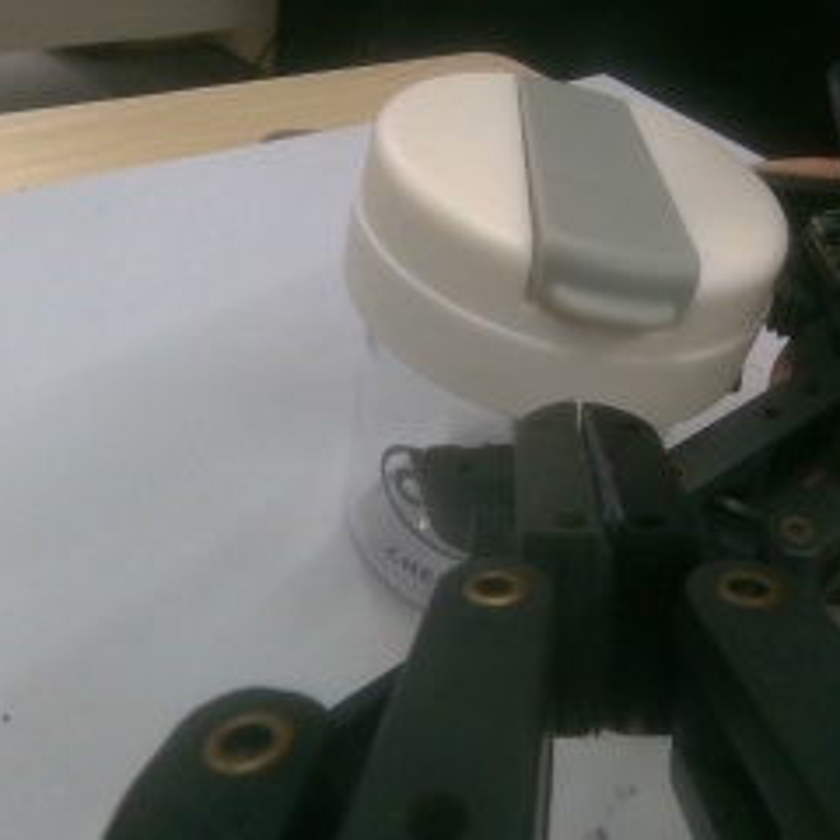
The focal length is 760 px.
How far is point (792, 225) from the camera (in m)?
0.176
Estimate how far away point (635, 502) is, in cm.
8.1
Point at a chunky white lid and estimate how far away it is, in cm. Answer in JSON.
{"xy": [526, 341], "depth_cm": 11.8}
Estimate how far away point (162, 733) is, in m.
0.160
